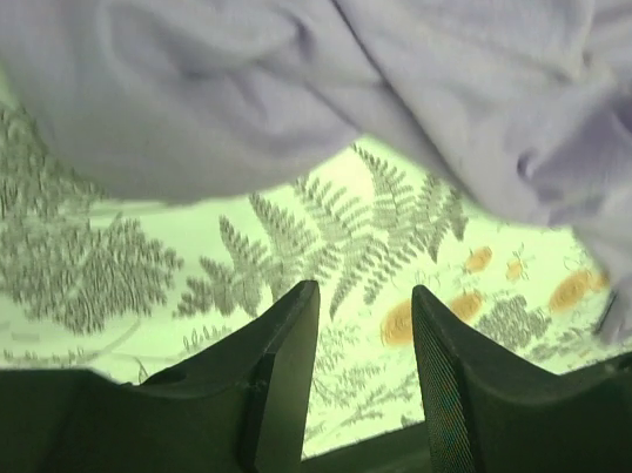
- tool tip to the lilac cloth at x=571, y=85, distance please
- 0.164 metres.
